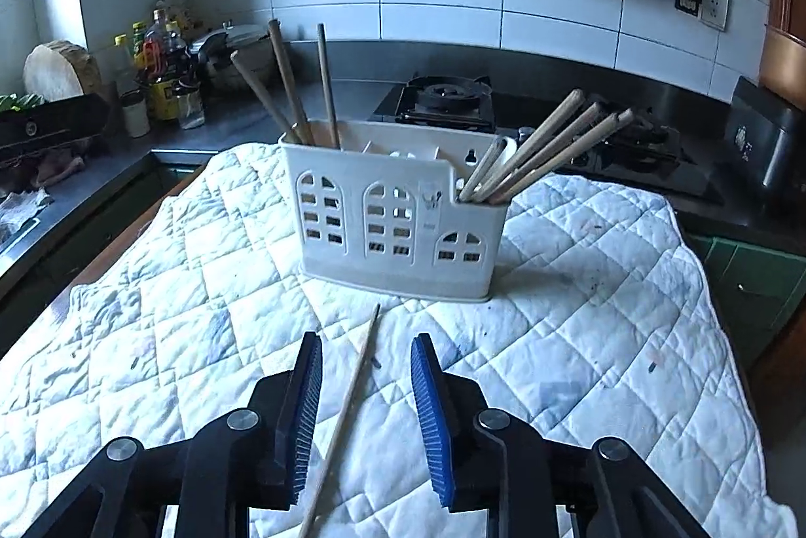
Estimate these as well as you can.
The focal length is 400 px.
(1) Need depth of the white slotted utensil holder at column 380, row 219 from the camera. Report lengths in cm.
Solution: Its depth is about 33.6 cm.
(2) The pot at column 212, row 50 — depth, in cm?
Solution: Roughly 85.5 cm from the viewpoint.
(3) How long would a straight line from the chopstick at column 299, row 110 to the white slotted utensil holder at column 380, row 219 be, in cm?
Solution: Best guess: 11.4 cm.
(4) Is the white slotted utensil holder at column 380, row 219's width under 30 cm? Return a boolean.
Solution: True
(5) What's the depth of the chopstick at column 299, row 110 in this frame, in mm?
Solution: About 321 mm.
